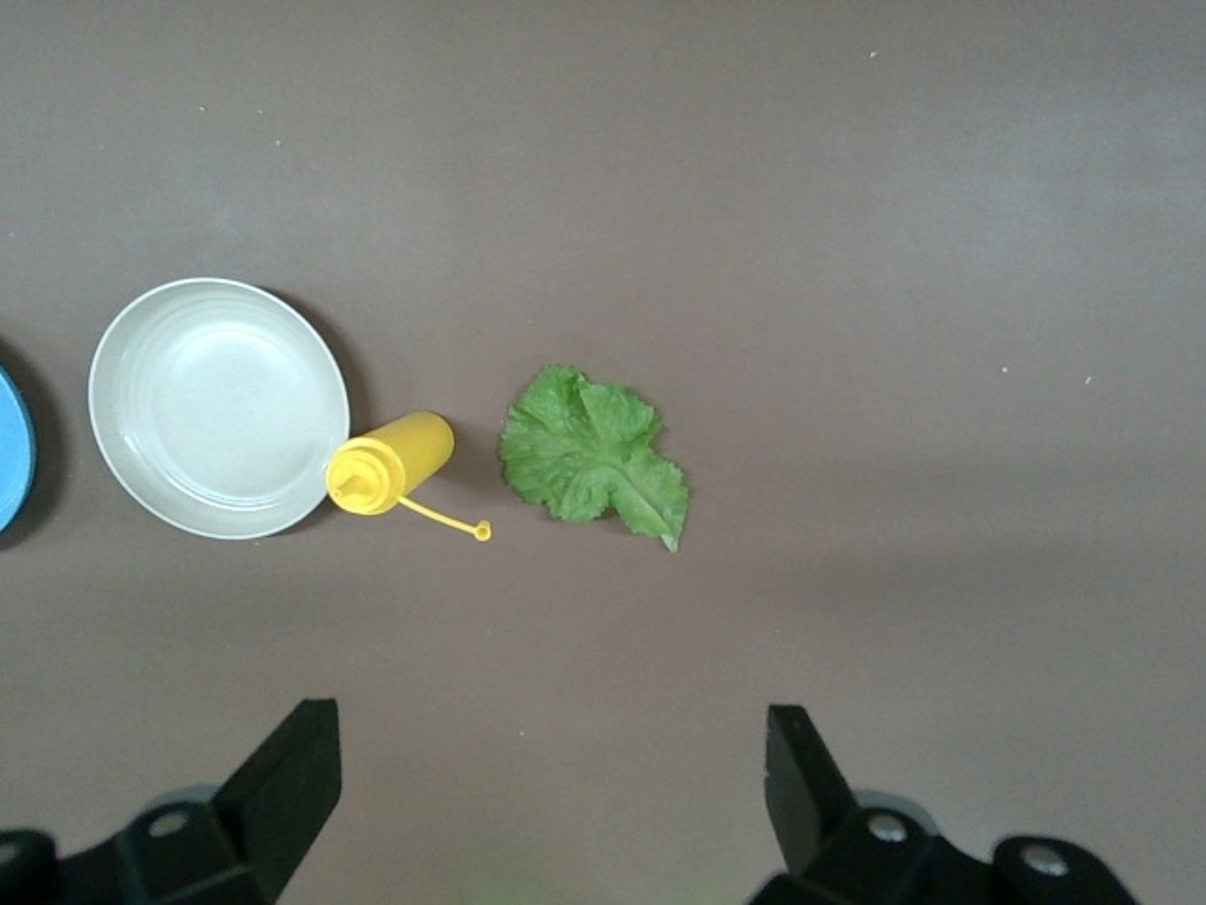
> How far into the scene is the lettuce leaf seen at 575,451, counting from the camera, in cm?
56.0cm
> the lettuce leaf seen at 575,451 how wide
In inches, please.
5.6in
